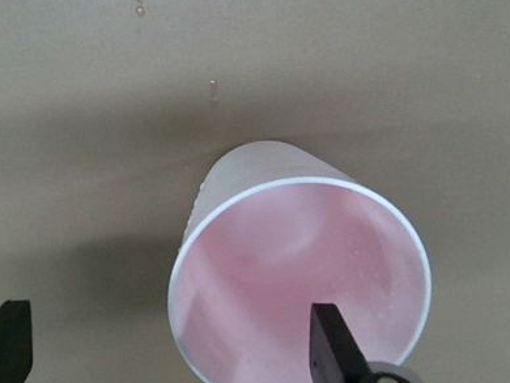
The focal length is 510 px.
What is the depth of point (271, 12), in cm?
20.8
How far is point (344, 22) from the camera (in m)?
0.210
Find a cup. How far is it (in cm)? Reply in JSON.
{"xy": [285, 234], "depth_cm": 22.3}
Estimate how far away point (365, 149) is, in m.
0.222
